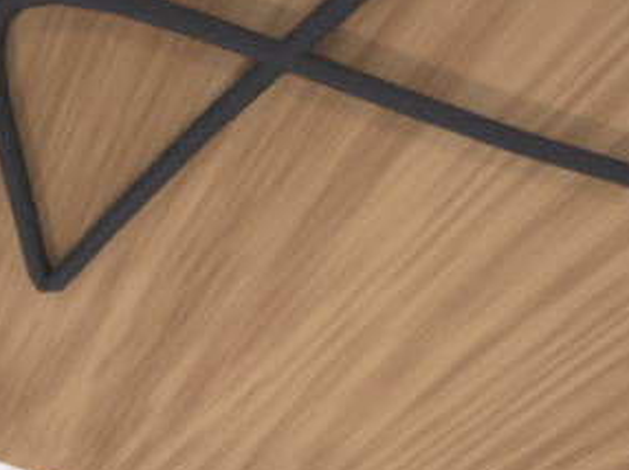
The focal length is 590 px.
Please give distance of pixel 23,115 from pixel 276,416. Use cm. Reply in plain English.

Measured in 3D, the distance from pixel 23,115 to pixel 276,416 is 12 cm.

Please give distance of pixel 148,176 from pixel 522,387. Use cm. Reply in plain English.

Measured in 3D, the distance from pixel 148,176 to pixel 522,387 is 13 cm.

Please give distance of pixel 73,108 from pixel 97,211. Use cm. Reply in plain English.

Measured in 3D, the distance from pixel 73,108 to pixel 97,211 is 3 cm.

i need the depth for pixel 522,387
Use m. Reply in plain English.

Pixel 522,387 lies at roughly 0.18 m from the camera.

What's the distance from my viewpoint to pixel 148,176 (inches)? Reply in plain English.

The z-distance from the camera to pixel 148,176 is 6 in.

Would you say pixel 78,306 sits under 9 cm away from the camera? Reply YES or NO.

NO

